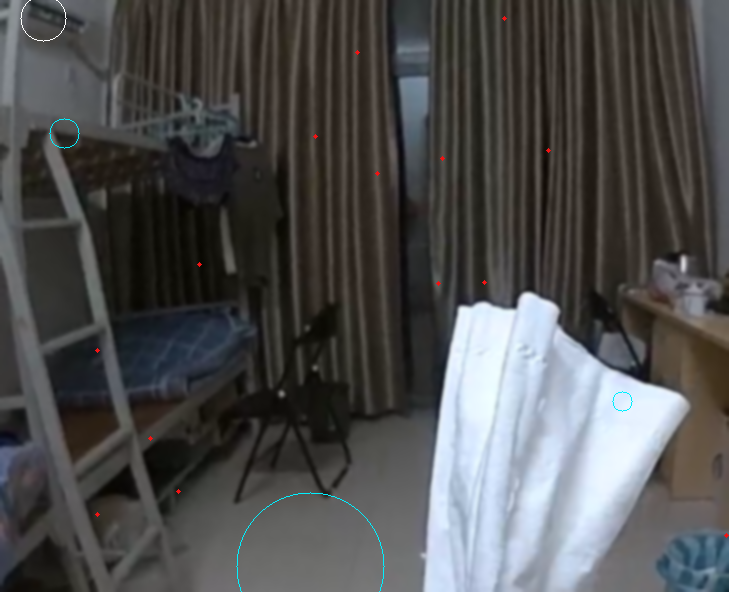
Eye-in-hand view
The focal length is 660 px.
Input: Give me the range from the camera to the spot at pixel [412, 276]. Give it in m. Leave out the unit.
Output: 3.71
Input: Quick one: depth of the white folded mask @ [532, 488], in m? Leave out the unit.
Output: 0.11
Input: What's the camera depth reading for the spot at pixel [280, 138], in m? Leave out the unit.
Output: 3.49
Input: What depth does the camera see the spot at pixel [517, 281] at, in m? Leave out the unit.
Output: 3.33
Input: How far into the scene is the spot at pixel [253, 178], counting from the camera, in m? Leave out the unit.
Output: 3.25
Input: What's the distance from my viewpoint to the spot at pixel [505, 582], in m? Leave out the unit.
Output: 0.10
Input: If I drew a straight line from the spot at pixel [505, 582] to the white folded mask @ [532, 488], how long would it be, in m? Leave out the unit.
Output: 0.02
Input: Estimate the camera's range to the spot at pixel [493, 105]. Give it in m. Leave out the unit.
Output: 3.30
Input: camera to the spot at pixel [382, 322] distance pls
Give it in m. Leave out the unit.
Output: 3.52
